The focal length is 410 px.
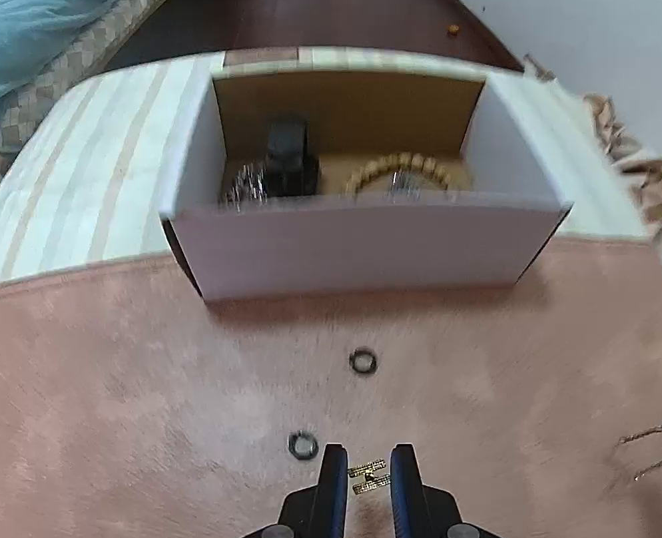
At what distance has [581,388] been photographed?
7.47 inches

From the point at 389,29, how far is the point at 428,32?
16.7 cm

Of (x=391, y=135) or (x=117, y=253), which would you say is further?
(x=391, y=135)

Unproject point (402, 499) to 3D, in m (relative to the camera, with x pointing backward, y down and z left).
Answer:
(-0.085, 0.054, -0.017)

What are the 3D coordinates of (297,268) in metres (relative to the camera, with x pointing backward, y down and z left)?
(-0.195, -0.001, 0.016)

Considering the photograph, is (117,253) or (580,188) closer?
(117,253)

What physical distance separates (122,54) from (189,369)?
170.8 cm

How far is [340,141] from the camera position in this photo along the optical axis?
0.27m

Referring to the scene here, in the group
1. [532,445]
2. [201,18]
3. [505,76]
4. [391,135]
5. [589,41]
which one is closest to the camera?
[532,445]

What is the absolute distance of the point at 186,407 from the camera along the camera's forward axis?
18.0 centimetres

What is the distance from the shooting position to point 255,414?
18.0cm

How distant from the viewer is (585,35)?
852 millimetres

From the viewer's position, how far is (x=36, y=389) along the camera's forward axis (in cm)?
18.1

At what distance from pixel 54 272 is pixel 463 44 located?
168.8 centimetres

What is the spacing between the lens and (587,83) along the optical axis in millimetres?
891

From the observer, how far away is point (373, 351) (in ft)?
0.65

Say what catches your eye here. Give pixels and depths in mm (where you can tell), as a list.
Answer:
- pink cloth (130,397): 182 mm
- bead bracelet (404,162)
- open white box (363,251): 188 mm
